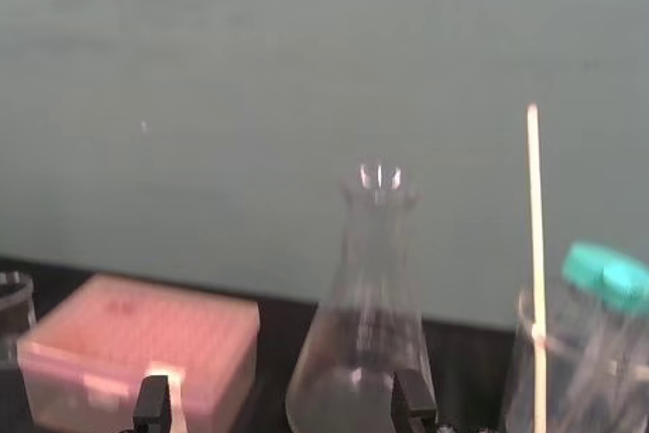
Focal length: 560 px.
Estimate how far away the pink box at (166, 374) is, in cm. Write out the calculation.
Real size ≈ 13.0 cm
Edges: (19, 347), (248, 390)
Size in pixels = √((248 − 19)² + (390 − 347)²) = 233 px
Depth = focal length × real size / size in pixels = 560 × 13.0 / 233 = 31.2 cm
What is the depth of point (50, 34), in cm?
70.8
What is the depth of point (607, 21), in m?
0.532
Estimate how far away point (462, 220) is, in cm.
64.4
